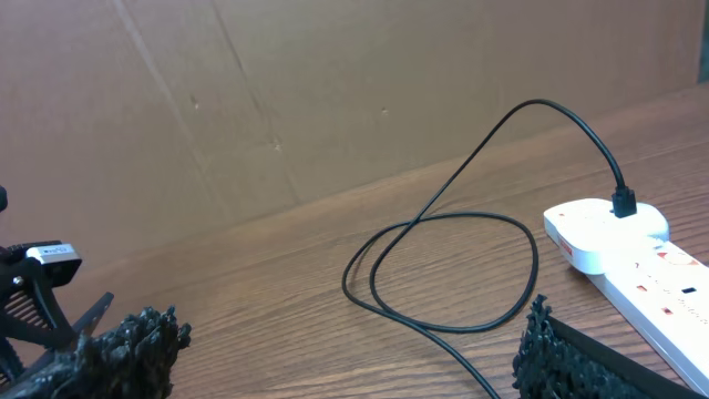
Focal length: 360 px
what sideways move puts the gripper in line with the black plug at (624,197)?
Right 20.4 centimetres
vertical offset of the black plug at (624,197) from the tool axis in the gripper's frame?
Down 4.0 centimetres
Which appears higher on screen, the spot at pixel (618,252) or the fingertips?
The spot at pixel (618,252)
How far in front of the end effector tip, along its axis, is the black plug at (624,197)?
Approx. 17.3 centimetres
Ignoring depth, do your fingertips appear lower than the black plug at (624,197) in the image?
Yes
